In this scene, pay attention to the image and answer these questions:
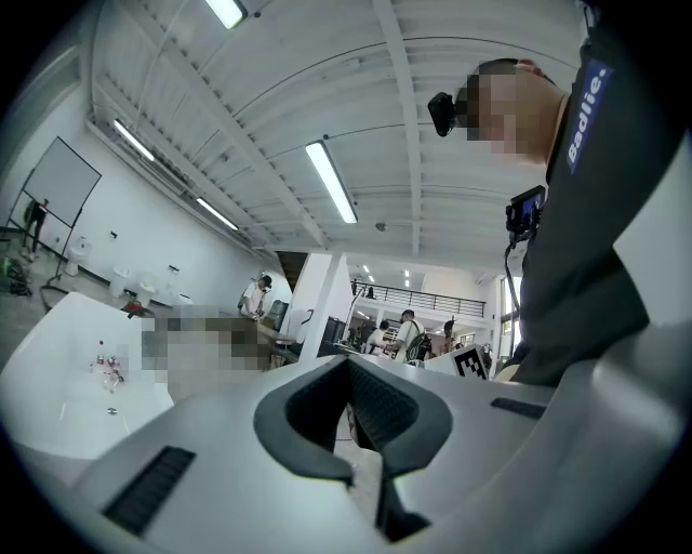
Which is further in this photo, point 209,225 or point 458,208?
point 209,225

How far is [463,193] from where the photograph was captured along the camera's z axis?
167.1cm

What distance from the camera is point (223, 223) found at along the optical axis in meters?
4.232

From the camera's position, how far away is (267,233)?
14.031 ft

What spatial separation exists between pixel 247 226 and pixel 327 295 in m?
2.868

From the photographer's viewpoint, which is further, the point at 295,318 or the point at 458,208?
the point at 295,318

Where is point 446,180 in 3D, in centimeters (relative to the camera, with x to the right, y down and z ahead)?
(119.0, -115.4, 161.5)

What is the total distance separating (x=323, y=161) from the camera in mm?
1514

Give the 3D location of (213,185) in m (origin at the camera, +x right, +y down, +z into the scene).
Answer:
(-2.907, -1.982, 2.700)

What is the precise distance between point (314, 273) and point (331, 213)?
1867 millimetres

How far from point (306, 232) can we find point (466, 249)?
347.9cm

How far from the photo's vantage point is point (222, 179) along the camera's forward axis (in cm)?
253.7

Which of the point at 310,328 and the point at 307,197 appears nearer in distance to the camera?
the point at 307,197

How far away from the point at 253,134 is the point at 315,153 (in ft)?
3.716

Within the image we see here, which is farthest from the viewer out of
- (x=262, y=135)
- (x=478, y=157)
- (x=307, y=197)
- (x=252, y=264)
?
(x=252, y=264)

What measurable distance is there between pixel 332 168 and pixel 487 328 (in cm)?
899.6

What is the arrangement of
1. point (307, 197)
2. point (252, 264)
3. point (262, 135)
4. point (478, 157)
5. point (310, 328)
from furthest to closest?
point (252, 264), point (310, 328), point (307, 197), point (262, 135), point (478, 157)

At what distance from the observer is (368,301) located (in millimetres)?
7360

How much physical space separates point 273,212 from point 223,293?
3534mm

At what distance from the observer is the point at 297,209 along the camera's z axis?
9.264 feet

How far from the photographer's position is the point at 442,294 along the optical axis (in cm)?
717.7

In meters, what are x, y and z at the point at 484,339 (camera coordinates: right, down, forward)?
(6.562, 3.001, 6.099)

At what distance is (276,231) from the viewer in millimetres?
4175
